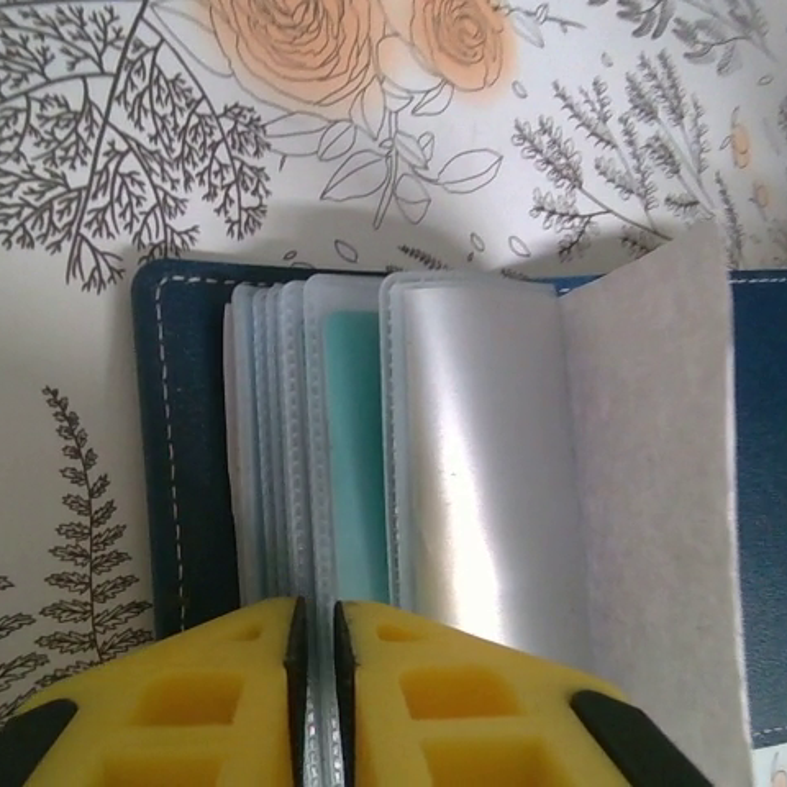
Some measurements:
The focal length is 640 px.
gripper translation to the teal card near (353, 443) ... right by 5 mm; up by 21 mm; forward by 17 mm
